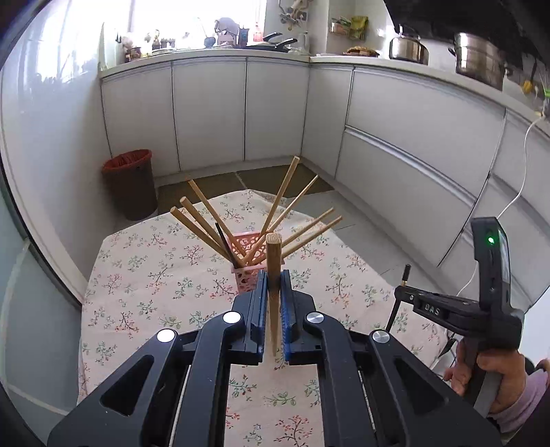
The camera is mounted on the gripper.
How far do you reckon the point at (333, 313) is from the point at (327, 323)? Report lengths in meters.
Answer: 0.303
Between the point at (388, 204) and the point at (393, 359), what's the distance? Report lengths in meters.
Answer: 0.922
Which has the larger distance to the camera, the point at (330, 126) or the point at (327, 323)?
Answer: point at (330, 126)
please estimate depth for the point at (319, 162)
Report lengths in meters.
Answer: 1.248
Would you say the point at (393, 359) or the point at (388, 204) is farther from the camera?
Answer: point at (388, 204)
Quick one: how much further out is the point at (437, 164) than the point at (333, 313)? Report lengths in meters.
Answer: 0.227
Tell me the distance between the point at (437, 164) and the point at (330, 126). Report lengths in meters.
Answer: 0.649
